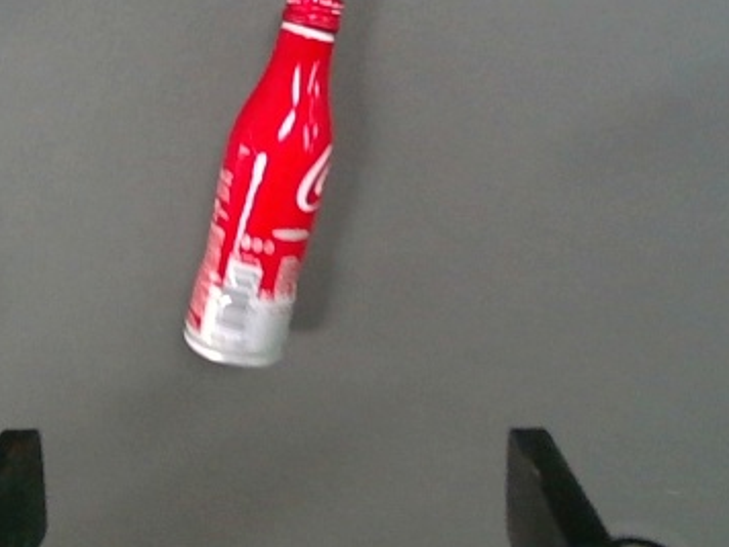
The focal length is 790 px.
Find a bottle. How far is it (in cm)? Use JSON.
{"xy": [277, 152], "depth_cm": 37.7}
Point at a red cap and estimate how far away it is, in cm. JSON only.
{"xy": [318, 9], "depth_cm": 37.6}
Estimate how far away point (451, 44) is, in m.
0.421
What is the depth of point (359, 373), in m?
0.447
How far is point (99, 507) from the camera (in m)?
0.462
